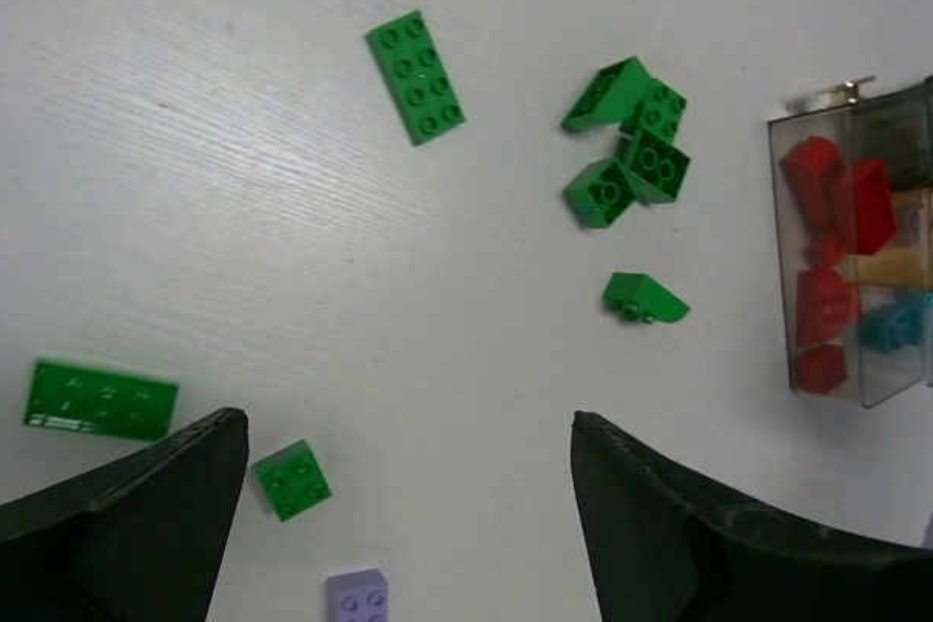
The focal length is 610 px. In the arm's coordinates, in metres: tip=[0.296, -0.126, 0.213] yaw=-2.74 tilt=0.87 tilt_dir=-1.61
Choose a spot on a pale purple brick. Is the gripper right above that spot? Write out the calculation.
Pale purple brick: pixel (358, 596)
Spot straight below the gripper: (255, 347)
Error right in the picture ≈ 0.050 m
Error up in the picture ≈ -0.147 m
Picture right, in the arm's axes = (cos(yaw), sin(yaw)) = (cos(-2.74), sin(-2.74)) = (-0.920, -0.391)
Picture up, in the arm's axes = (-sin(yaw), cos(yaw)) = (0.391, -0.920)
Move = error right × picture right + error up × picture up = 0.050 × (-0.920, -0.391) + (-0.147) × (0.391, -0.920) = (-0.103, 0.116) m
Goal = tip + move = (0.296, -0.126) + (-0.103, 0.116) = (0.193, -0.010) m
Length of the move = √((-0.103)² + 0.116²) = 0.155 m
Lined up (within 0.02 m)? 0.155 ≥ 0.02, so no
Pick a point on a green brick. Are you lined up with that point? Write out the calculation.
Green brick: pixel (403, 48)
Spot straight below the gripper: (255, 347)
Error right in the picture ≈ 0.079 m
Error up in the picture ≈ 0.161 m
Picture right, in the arm's axes = (cos(yaw), sin(yaw)) = (cos(-2.74), sin(-2.74)) = (-0.920, -0.391)
Picture up, in the arm's axes = (-sin(yaw), cos(yaw)) = (0.391, -0.920)
Move = error right × picture right + error up × picture up = 0.079 × (-0.920, -0.391) + 0.161 × (0.391, -0.920) = (-0.010, -0.179) m
Goal = tip + move = (0.296, -0.126) + (-0.010, -0.179) = (0.286, -0.305) m
Length of the move = √((-0.010)² + (-0.179)²) = 0.179 m
Lined up (within 0.02 m)? 0.179 ≥ 0.02, so no
